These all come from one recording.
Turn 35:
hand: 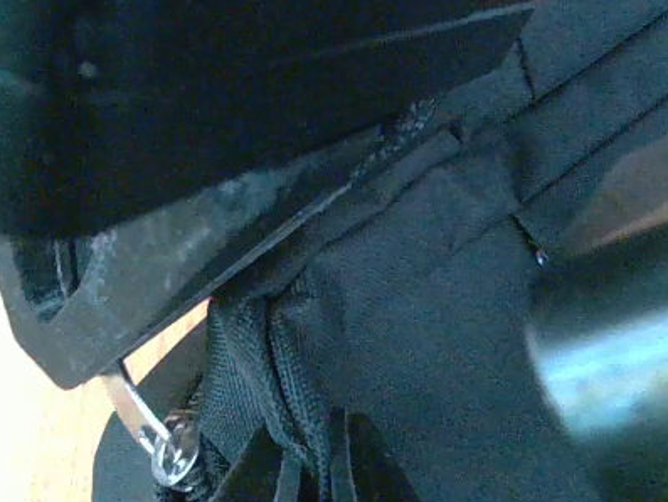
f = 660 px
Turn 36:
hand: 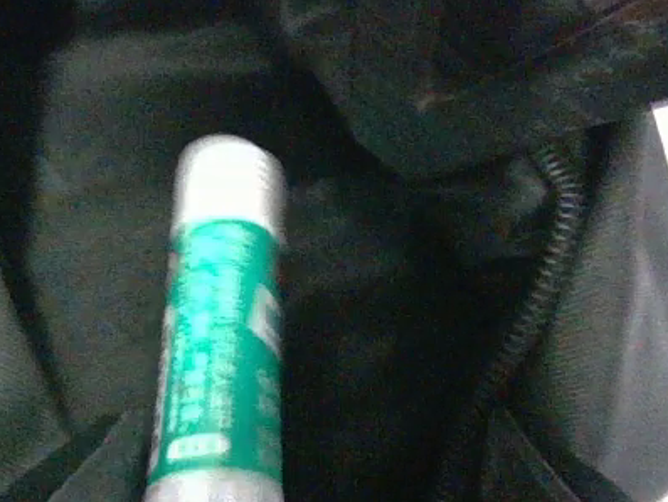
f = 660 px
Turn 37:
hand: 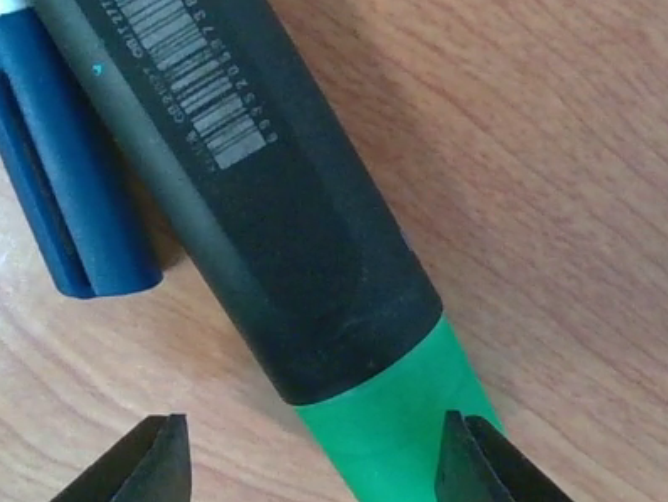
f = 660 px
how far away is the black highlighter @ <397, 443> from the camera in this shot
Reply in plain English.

Close to 99 millimetres.

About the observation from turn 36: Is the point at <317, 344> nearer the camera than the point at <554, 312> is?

No.

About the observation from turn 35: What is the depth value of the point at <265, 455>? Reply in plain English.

77 millimetres from the camera.

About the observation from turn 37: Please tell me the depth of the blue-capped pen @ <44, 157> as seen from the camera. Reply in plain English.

Roughly 84 millimetres from the viewpoint.

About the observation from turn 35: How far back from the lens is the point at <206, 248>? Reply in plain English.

That's 63 millimetres.

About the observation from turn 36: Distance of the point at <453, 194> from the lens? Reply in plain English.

It's 106 millimetres away.

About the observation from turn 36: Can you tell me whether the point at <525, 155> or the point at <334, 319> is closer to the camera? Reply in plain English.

It's the point at <525, 155>.

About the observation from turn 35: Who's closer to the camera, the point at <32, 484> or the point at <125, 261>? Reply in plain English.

The point at <125, 261>, by the look of it.

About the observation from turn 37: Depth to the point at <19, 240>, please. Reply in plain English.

Around 100 millimetres.

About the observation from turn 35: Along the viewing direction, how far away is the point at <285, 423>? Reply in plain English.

Approximately 94 millimetres.

